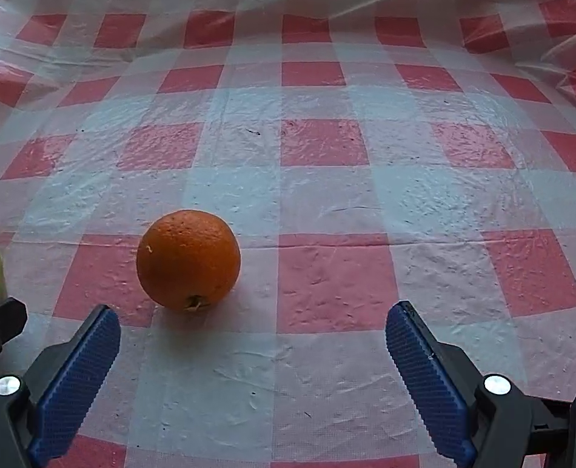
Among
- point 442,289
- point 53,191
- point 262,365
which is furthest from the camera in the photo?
point 53,191

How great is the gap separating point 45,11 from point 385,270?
50.8 cm

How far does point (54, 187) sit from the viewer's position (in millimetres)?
224

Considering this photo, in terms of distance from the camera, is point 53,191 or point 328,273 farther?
point 53,191

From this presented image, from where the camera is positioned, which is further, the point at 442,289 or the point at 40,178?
the point at 40,178

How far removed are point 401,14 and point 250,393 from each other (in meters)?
0.440

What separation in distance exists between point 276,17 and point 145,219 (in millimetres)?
316

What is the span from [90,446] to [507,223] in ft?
0.793

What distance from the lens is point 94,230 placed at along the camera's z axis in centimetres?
19.7

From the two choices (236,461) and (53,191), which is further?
(53,191)

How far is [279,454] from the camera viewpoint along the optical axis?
0.123m

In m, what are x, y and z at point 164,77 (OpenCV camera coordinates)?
(-0.120, -0.152, 0.328)

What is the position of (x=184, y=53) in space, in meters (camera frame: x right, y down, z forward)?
(-0.113, -0.200, 0.369)

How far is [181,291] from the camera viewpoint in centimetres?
14.2

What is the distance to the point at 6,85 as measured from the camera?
0.958 feet

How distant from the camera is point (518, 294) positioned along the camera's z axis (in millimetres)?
164

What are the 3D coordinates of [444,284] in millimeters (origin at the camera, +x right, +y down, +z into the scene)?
(77, 25, 172)

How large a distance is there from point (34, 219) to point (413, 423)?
244 millimetres

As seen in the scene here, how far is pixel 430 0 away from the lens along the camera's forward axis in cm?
37.2

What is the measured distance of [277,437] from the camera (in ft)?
0.420

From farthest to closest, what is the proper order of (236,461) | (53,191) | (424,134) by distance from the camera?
(424,134), (53,191), (236,461)

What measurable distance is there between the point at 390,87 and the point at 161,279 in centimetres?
25.7

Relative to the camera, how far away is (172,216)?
0.477 ft
